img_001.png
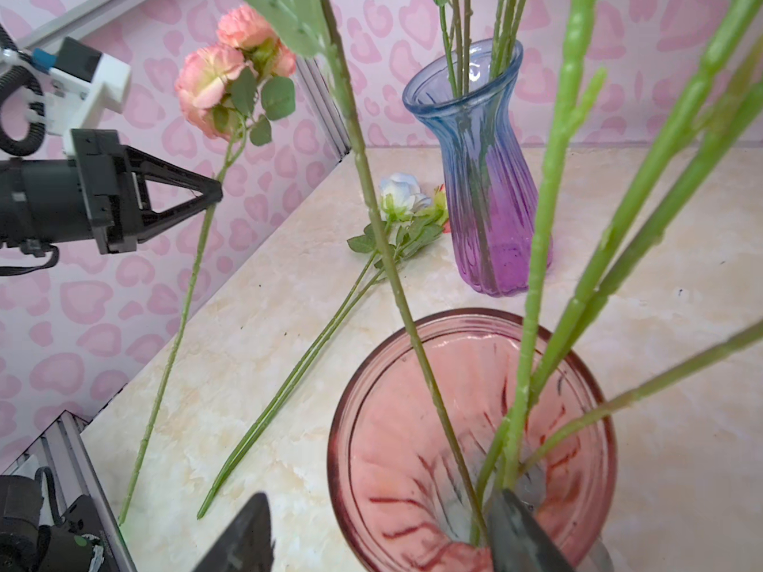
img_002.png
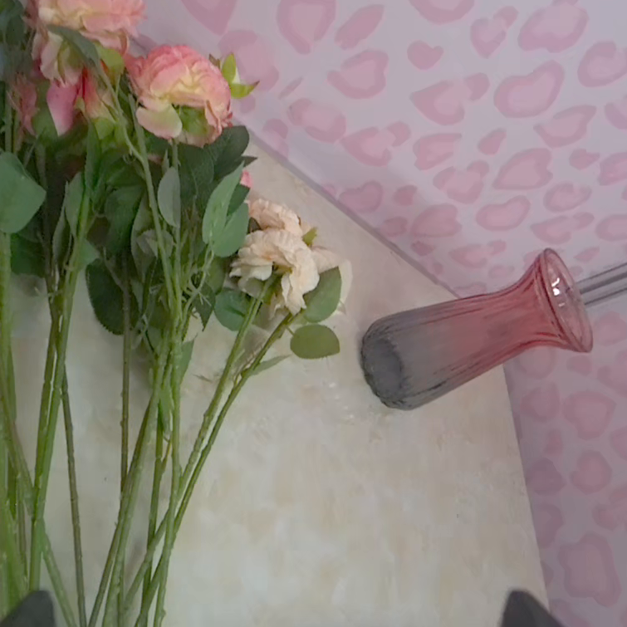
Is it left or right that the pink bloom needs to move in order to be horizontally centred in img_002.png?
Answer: right
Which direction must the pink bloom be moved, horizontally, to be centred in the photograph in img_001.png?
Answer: right
